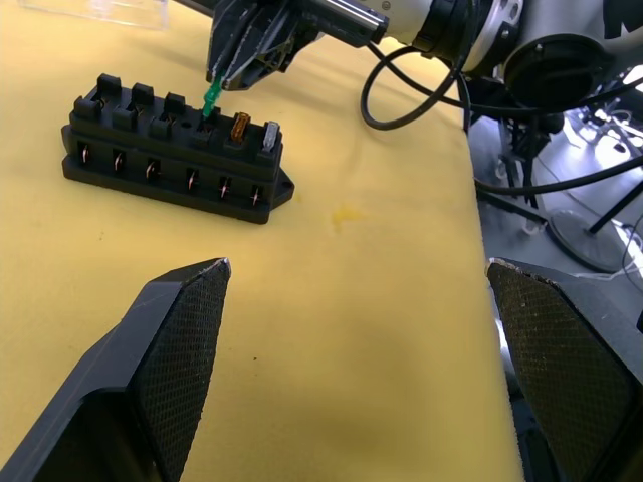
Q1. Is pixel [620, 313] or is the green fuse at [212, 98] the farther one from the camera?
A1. the green fuse at [212, 98]

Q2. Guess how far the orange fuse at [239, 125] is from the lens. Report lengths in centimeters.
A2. about 18.6 centimeters

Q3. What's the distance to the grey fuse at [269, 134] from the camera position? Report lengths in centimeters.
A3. about 18.9 centimeters

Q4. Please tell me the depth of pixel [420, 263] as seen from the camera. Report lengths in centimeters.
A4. about 21.4 centimeters

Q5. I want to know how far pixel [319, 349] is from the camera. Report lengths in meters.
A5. about 0.158 meters

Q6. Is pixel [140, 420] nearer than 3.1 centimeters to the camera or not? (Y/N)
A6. N

